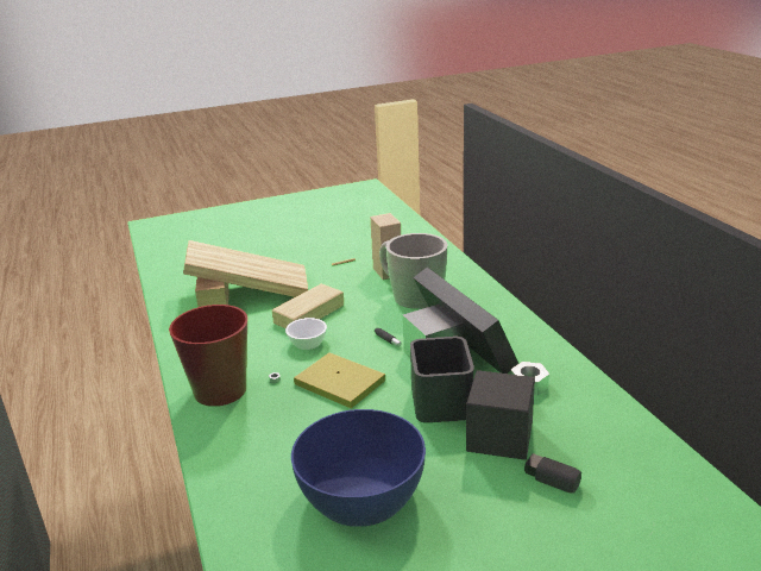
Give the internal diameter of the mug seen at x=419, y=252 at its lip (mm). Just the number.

79

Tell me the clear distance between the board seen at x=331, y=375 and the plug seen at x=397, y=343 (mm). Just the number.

67

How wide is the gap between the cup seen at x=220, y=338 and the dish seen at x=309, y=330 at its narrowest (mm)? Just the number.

80

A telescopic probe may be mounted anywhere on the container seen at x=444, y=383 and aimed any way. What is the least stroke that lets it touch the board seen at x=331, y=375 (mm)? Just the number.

35

